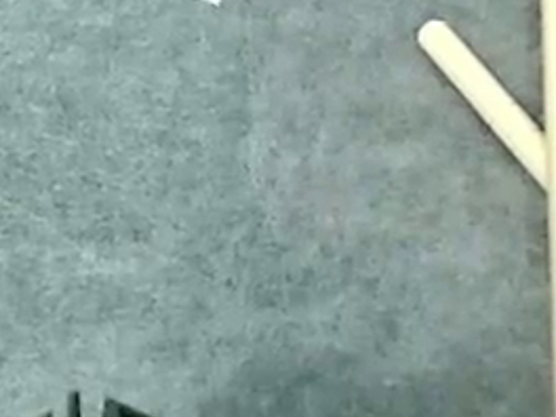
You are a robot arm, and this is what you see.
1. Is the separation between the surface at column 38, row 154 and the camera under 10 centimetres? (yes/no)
no
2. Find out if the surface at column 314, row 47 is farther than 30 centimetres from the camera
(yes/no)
no
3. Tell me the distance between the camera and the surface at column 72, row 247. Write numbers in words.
seventeen centimetres
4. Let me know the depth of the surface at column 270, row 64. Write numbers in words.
seventeen centimetres
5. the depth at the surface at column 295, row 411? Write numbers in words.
sixteen centimetres
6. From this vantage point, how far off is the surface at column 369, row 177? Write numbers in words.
seventeen centimetres
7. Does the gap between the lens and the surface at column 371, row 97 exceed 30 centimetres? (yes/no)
no
